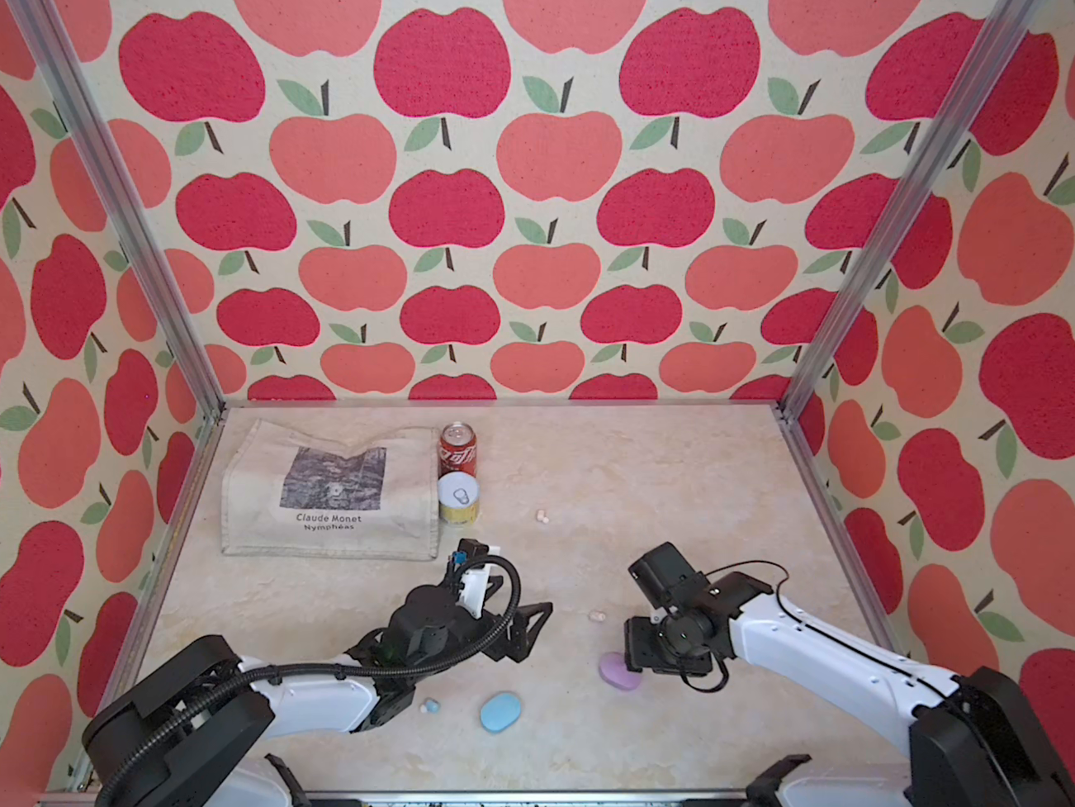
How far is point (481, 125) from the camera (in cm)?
89.1
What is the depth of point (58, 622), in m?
0.815
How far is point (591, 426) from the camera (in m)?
1.211
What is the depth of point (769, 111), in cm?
87.0
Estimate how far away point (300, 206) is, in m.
0.976
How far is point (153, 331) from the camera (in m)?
1.092
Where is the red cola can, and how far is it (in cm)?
(459, 441), 104.3 cm
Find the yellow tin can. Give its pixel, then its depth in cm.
(457, 492), 102.4 cm
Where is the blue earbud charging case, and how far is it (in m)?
(501, 710), 0.836 m
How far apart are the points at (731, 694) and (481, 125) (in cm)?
90.4
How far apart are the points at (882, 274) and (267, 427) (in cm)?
110.5
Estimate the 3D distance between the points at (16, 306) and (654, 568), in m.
0.845
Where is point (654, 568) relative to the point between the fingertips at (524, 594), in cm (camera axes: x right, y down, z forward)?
14.2, -5.6, -11.7
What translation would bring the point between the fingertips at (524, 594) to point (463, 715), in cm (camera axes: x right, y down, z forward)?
-8.4, 17.4, 1.8
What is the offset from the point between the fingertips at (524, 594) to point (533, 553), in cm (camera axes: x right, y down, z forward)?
3.3, -2.6, 19.3
